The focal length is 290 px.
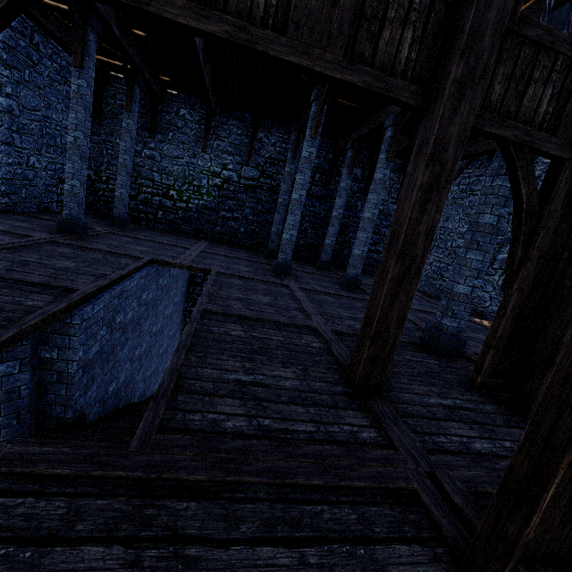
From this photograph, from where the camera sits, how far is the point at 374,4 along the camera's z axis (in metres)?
2.54

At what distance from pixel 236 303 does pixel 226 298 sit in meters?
0.26

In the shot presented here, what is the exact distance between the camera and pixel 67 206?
307 inches

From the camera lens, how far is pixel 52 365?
13.1ft

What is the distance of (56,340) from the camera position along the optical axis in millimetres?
3920

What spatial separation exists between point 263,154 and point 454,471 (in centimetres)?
1397

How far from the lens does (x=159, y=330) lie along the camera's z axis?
31.0 feet

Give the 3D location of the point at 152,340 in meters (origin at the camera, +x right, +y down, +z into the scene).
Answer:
(-4.05, 1.67, 8.67)

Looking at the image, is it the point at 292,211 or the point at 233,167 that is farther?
the point at 233,167

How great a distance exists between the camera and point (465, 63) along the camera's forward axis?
2490 millimetres

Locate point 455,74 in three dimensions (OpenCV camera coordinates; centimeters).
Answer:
(148, -185, 250)

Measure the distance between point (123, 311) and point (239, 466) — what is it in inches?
187

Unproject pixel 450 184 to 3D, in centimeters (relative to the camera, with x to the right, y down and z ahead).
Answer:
(157, -97, 274)

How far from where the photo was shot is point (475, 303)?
10.2 meters

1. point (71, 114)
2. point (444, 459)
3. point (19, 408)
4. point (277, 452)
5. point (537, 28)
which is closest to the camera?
point (277, 452)

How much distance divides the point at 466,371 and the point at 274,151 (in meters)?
12.5

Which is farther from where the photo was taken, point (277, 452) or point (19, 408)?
point (19, 408)

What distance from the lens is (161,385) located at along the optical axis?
8.32 feet

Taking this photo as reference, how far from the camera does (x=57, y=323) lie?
12.7 ft

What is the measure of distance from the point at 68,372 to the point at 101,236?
5903 millimetres

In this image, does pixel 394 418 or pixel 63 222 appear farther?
pixel 63 222

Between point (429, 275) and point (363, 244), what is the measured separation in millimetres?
5662

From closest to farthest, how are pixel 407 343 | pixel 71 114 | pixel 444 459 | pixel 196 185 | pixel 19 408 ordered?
pixel 444 459 < pixel 19 408 < pixel 407 343 < pixel 71 114 < pixel 196 185
